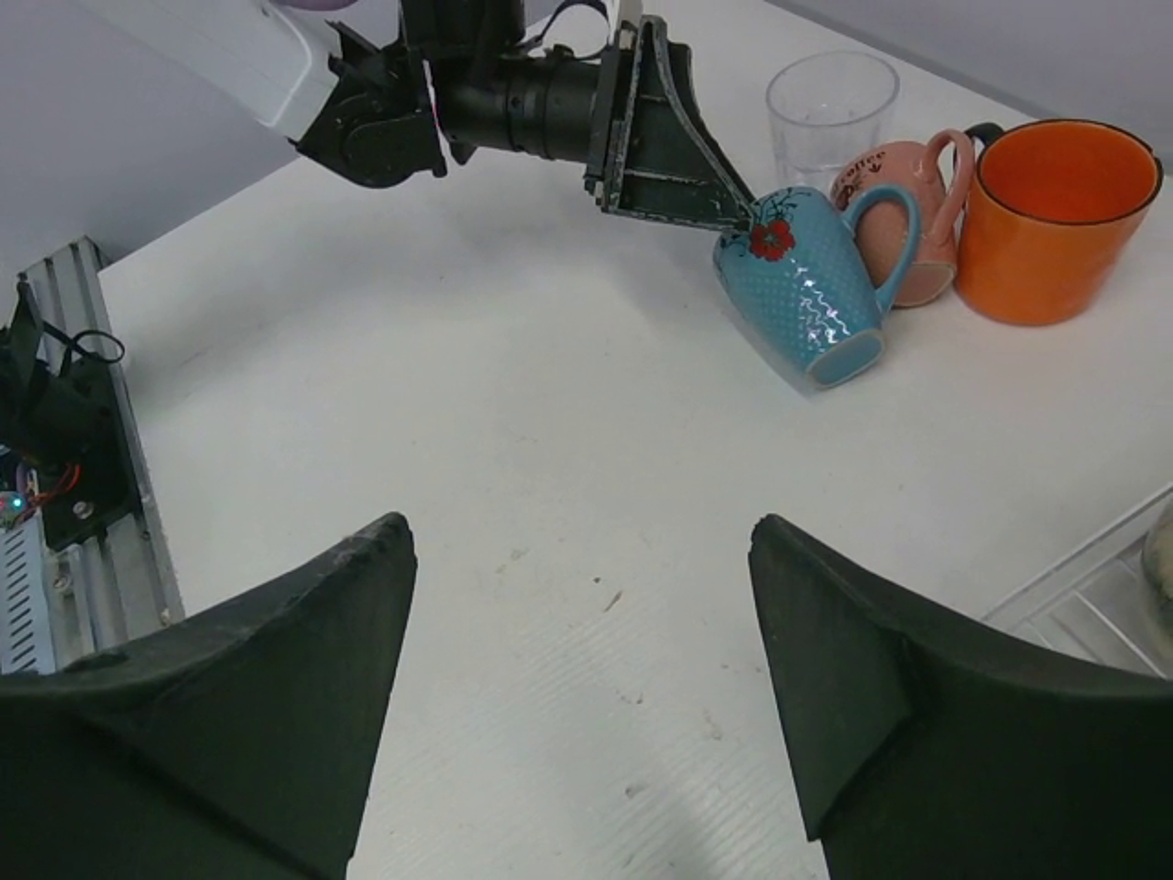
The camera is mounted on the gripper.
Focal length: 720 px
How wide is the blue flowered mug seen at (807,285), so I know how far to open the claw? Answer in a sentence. Edge to edge, the blue flowered mug seen at (807,285) spans 11.2 centimetres.
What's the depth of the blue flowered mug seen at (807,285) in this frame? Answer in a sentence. The camera is separated from the blue flowered mug seen at (807,285) by 40.4 centimetres.
